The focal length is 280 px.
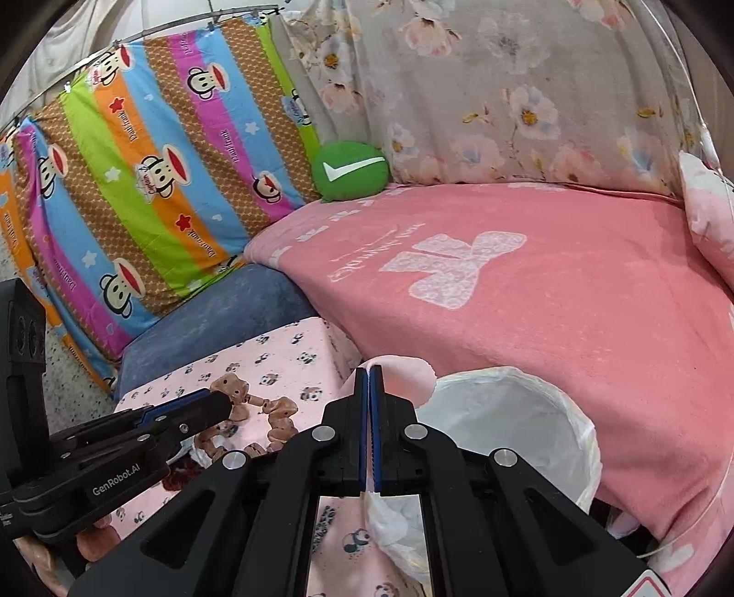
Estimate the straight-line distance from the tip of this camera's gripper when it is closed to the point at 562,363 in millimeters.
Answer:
256

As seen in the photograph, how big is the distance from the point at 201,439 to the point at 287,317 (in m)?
0.591

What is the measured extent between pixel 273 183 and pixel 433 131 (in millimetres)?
693

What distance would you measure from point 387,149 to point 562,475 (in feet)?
4.088

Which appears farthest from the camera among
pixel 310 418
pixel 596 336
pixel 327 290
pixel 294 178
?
pixel 294 178

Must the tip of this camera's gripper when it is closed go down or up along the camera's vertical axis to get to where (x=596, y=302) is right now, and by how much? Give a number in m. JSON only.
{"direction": "up", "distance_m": 0.046}

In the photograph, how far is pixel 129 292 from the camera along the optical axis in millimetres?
793

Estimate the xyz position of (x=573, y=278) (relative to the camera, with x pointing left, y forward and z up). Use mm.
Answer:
(-317, 357, 48)

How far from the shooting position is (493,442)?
14.19 inches

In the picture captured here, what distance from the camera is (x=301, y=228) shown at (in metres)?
1.028

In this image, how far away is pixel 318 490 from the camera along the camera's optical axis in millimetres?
63

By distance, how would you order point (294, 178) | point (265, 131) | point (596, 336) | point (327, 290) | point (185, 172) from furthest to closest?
point (294, 178) → point (265, 131) → point (185, 172) → point (327, 290) → point (596, 336)

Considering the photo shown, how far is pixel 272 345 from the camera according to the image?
545 mm

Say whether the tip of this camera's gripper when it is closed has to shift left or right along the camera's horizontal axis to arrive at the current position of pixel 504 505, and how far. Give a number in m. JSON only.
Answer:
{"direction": "right", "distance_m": 0.031}

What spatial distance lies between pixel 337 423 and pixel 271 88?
136.9 cm

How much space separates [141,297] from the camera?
2.748 feet

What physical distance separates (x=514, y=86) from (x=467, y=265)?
606mm

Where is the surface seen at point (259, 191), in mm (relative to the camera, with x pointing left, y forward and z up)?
(449, 1045, 488)

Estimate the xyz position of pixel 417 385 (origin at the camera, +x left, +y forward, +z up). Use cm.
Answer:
(-2.4, 13.7, -3.8)

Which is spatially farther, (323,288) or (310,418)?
(323,288)

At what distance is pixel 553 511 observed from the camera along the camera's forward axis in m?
0.044

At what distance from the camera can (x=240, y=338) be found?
78.4 centimetres

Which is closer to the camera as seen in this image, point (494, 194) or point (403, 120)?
point (494, 194)

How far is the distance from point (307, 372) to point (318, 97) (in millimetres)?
1208

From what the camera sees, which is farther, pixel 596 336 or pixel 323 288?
pixel 323 288

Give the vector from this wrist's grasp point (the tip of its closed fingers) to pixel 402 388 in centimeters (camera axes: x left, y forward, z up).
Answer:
(-1.5, 0.6, -0.2)

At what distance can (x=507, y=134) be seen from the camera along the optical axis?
681 mm
